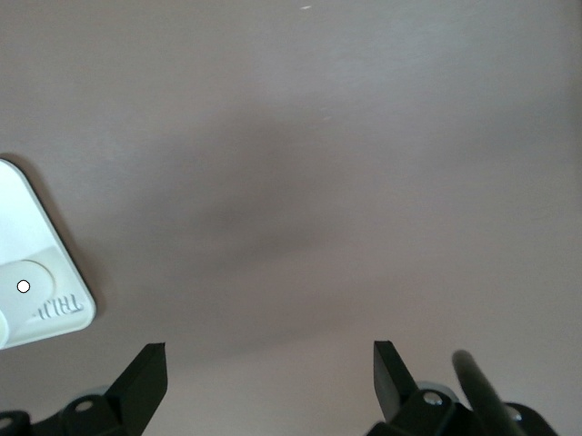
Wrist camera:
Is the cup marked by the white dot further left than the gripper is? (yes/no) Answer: yes
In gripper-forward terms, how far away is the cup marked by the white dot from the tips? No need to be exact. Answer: 25cm or so.
